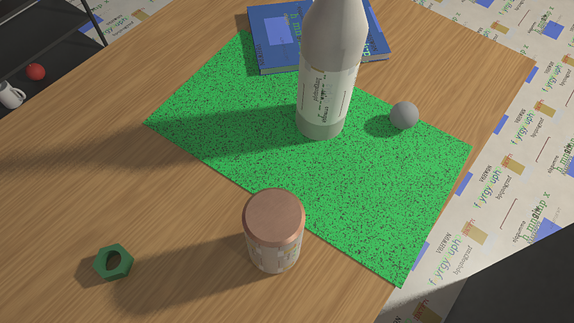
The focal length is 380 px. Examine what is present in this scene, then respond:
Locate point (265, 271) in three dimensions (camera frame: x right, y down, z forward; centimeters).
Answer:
(-2.7, 13.7, 47.3)

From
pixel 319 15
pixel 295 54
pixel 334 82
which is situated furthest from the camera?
pixel 295 54

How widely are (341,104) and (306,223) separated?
166mm

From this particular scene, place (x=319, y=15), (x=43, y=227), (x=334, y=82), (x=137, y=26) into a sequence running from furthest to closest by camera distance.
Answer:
(x=137, y=26) > (x=43, y=227) > (x=334, y=82) > (x=319, y=15)

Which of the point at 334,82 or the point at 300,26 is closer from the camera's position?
the point at 334,82

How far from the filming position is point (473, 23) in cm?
203.6

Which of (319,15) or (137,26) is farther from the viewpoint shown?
(137,26)

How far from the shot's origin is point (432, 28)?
2.318 feet

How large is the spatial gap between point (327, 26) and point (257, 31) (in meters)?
0.293

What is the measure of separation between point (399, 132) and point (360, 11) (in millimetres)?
238

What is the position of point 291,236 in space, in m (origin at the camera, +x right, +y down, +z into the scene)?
(0.004, 0.075, 0.380)

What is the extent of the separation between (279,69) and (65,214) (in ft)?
1.261

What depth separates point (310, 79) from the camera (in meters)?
0.471

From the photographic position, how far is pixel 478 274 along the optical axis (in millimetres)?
1285

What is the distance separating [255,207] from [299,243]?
0.222 ft

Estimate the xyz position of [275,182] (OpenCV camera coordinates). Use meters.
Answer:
(-0.016, 0.030, 0.542)

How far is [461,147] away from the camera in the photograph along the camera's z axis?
22.74 inches

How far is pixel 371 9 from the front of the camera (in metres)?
0.702

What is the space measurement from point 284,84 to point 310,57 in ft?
0.622

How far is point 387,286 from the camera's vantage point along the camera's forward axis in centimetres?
47.7

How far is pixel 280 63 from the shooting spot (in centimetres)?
63.2

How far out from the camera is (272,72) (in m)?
0.638
